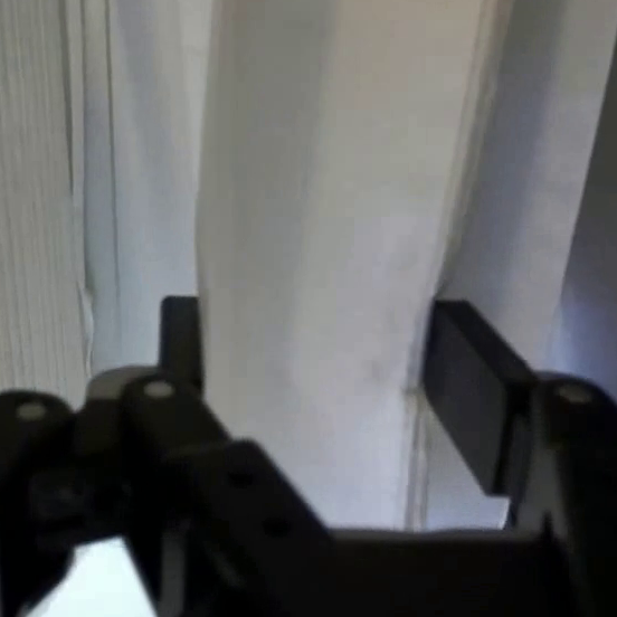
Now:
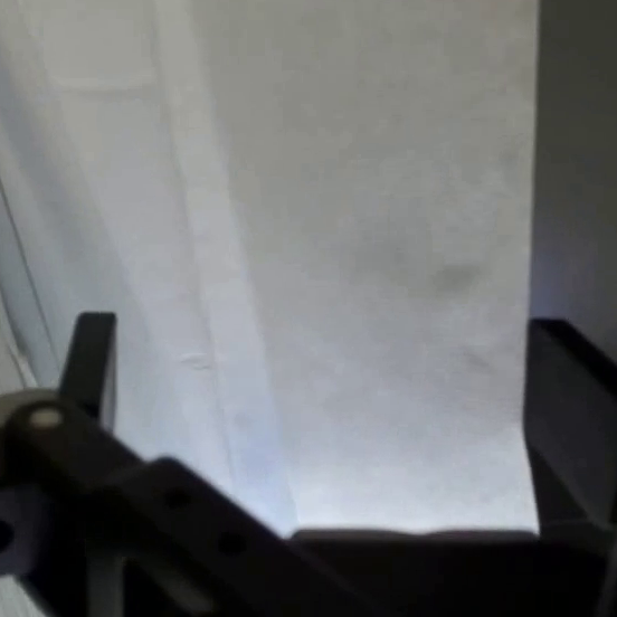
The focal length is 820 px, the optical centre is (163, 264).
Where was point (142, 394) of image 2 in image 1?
hidden
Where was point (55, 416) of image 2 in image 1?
on the gripper
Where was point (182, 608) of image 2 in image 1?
on the gripper
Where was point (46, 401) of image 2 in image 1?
on the gripper
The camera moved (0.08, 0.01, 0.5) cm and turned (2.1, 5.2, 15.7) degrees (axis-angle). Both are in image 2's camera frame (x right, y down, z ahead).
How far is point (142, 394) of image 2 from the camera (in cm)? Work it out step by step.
In image 1: hidden, so can't triangulate
Estimated depth: about 26.2 cm
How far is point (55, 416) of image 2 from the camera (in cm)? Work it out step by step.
In image 1: it moves with the camera, so can't triangulate
Estimated depth: about 11.7 cm
